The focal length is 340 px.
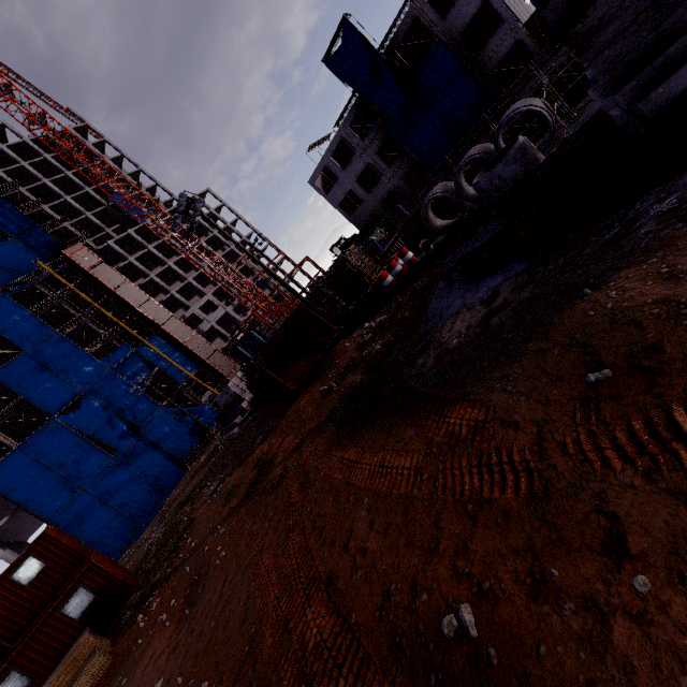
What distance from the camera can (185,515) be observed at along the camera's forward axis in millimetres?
19141

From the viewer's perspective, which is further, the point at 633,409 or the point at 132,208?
the point at 132,208

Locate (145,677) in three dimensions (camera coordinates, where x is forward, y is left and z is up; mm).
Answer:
(7738, 4462, -7533)

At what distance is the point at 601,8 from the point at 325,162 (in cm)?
4025

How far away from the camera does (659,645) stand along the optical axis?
1.89 m

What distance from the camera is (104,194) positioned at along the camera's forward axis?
65.1 m

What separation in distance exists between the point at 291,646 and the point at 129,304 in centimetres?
5498

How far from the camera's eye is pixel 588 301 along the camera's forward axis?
14.2 feet

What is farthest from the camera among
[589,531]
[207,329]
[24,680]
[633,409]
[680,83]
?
[207,329]

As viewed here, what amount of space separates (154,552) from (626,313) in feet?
76.5

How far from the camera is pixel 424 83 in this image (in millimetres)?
30969

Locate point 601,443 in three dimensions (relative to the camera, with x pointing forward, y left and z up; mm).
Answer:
(3033, -2280, -886)

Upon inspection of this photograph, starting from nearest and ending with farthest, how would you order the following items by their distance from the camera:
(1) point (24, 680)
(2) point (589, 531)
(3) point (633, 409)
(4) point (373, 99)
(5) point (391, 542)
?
(2) point (589, 531) < (3) point (633, 409) < (5) point (391, 542) < (1) point (24, 680) < (4) point (373, 99)

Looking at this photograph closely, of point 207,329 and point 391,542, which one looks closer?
point 391,542

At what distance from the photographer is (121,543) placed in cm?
3859

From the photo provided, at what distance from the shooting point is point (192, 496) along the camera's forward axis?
2283 centimetres

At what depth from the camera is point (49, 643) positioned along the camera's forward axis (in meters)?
13.7

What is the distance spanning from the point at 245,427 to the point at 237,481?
11.1 m

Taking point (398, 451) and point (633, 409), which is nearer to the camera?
point (633, 409)

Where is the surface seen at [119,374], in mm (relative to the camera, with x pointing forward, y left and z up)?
(46000, 29972, -4097)

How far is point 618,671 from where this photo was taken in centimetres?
194

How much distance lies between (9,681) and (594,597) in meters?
20.8

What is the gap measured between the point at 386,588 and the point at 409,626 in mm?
599
